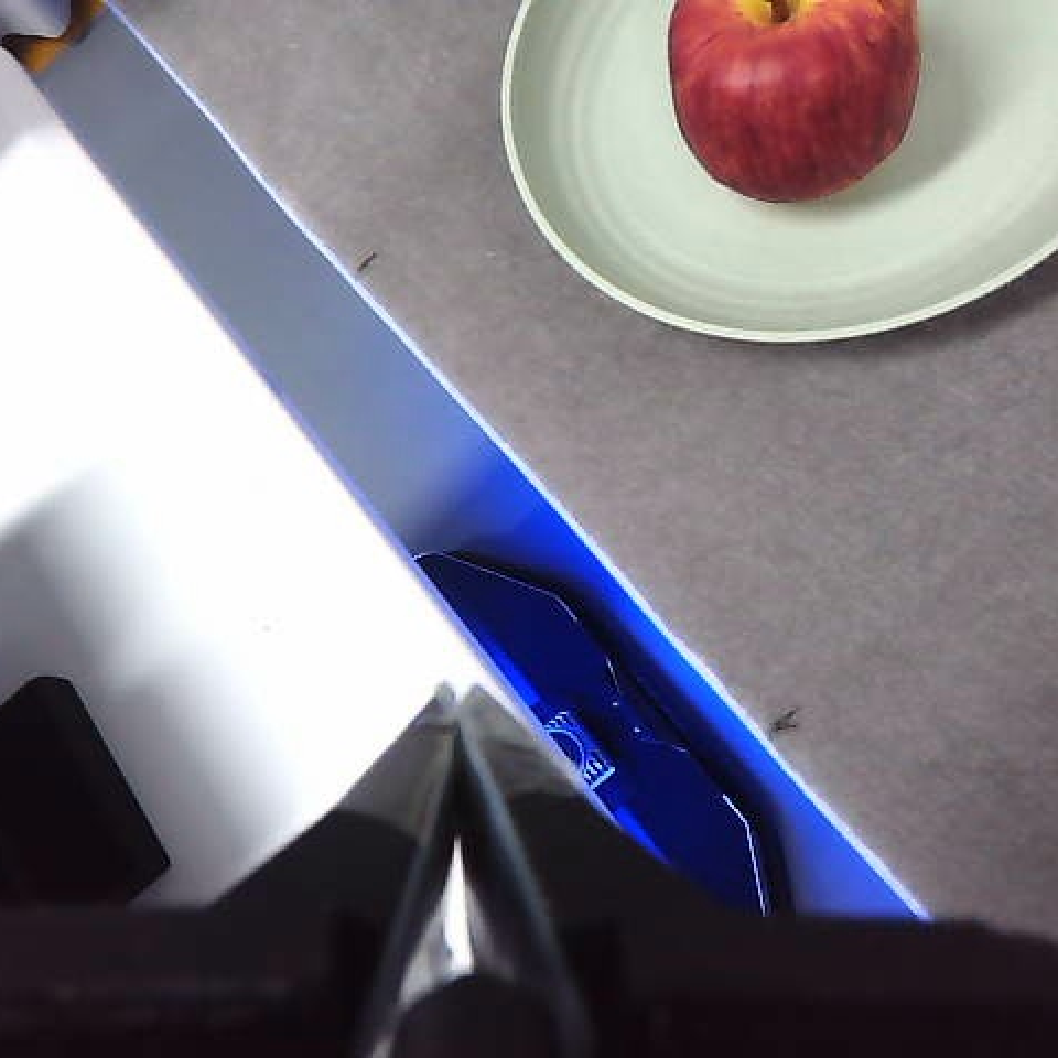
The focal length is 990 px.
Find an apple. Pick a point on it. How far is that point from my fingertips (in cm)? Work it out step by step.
Where the fingertips would meet: pixel (459, 717), depth ~ 13.4 cm
Apple: pixel (792, 89), depth ~ 26.8 cm
Forward = object depth - fingertip depth = 26.8 - 13.4 = 13.4 cm
Right of the fingertips ~ 8.9 cm
Down from the fingertips ~ -14.3 cm
Distance = sqrt(forward**2 + right**2 + down**2) = sqrt(13.4**2 + 8.9**2 + (-14.3)**2) = 21.5 cm
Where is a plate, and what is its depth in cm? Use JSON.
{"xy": [1028, 133], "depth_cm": 30.3}
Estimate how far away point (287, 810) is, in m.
0.332
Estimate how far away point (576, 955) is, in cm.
7.0
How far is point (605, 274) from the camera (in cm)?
32.6
